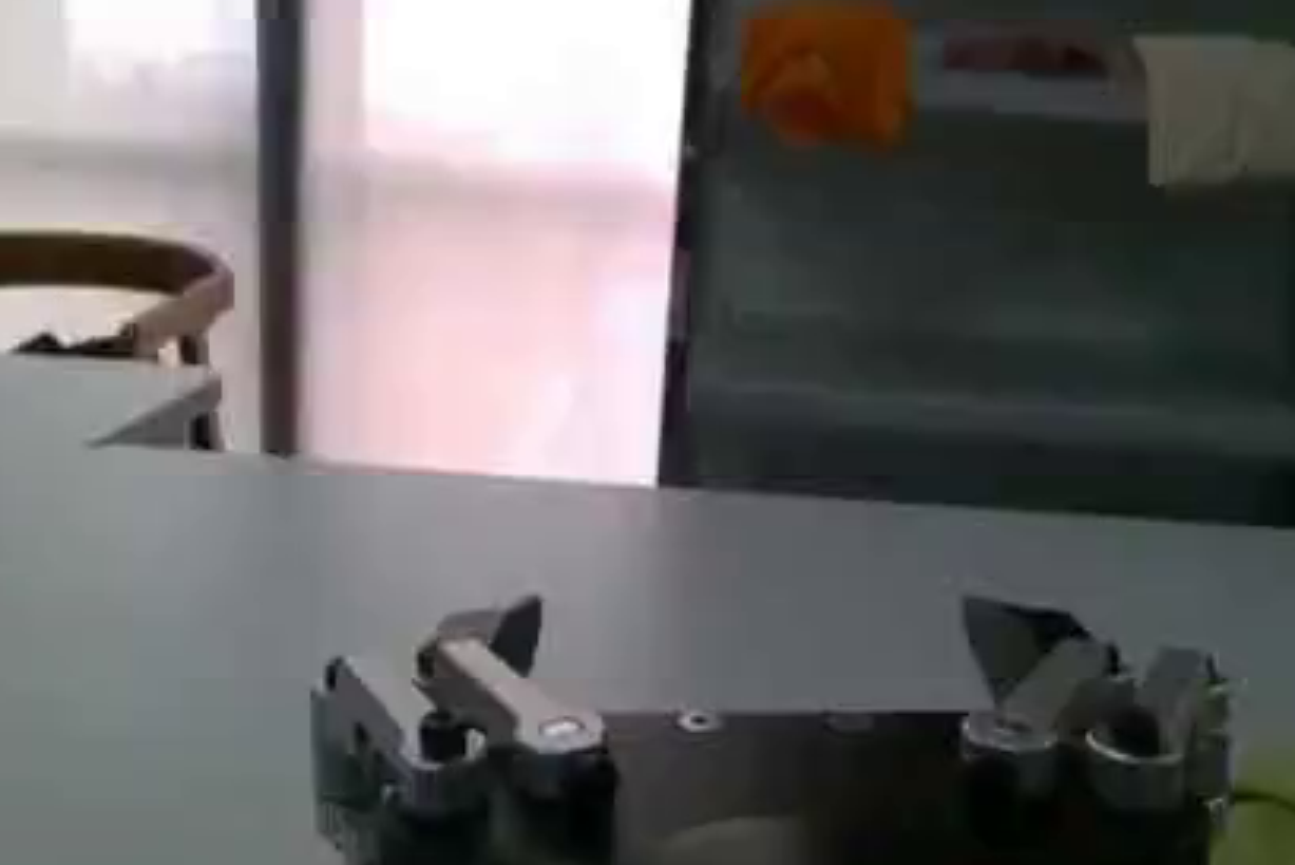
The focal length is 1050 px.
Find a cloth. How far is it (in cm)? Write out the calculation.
Location: (1236, 87)
Edge pixels: (1231, 39), (1231, 182)
Apparent size = 182 - 39 = 143 px
True size ≈ 15.4 cm
Distance = focal length * true size / apparent size = 1050 * 15.4 / 143 = 113.1 cm
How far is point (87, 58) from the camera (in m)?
1.77
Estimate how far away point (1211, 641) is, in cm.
49.8
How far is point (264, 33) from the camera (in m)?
1.72
